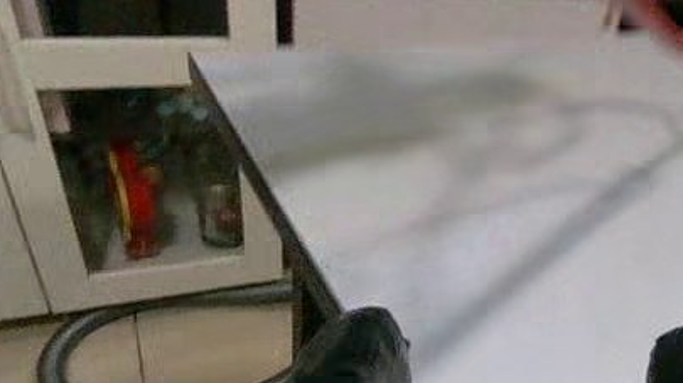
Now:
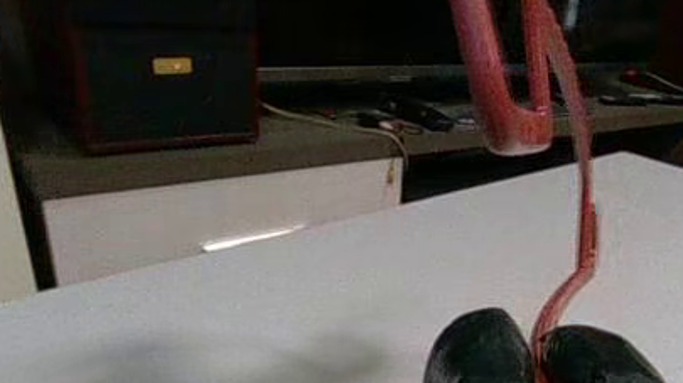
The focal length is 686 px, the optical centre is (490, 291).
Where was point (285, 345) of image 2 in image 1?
[521, 136]
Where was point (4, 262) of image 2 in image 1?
[256, 33]
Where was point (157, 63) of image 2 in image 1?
out of view
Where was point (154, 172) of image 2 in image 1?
out of view
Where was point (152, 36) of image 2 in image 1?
out of view
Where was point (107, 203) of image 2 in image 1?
out of view
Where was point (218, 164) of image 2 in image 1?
out of view
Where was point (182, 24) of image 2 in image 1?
out of view
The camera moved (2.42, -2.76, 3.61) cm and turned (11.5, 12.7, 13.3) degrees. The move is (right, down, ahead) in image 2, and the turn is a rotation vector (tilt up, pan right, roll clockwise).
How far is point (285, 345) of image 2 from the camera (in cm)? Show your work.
Match in image 1: (521, 136)
Lens distortion: small
Corrected for the turn = (521, 136) rotated by (-11.5, -12.7, -13.3) degrees = (349, 289)
Shift in x = 349 − 285 = 64 px
Pixels from centre = 349 − 490 = -141 px
Depth = (focal length × move right − pixels from centre × move ahead) / shift = (686 × 2.42 − (-141) × 3.61) / 64 = (1660.12 − (-509.01)) / 64 = 2169.13 / 64 = 33.9 cm
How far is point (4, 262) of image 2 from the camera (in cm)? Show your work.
Match in image 1: (256, 33)
Lens distortion: small
Corrected for the turn = (256, 33) rotated by (-11.5, -12.7, -13.3) degrees = (44, 242)
Shift in x = 44 − 4 = 40 px
Pixels from centre = 44 − 490 = -446 px
Depth = (focal length × move right − pixels from centre × move ahead) / shift = (686 × 2.42 − (-446) × 3.61) / 40 = (1660.12 − (-1610.06)) / 40 = 3270.18 / 40 = 81.8 cm
